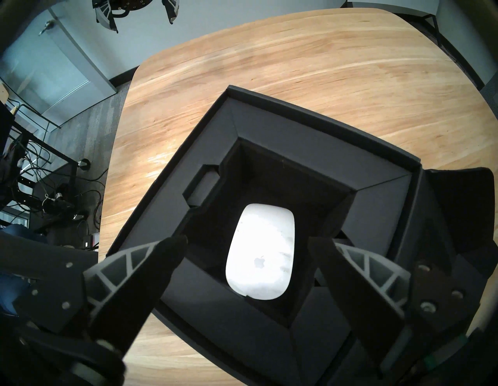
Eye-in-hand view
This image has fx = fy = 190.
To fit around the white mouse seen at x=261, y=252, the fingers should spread 6 cm.
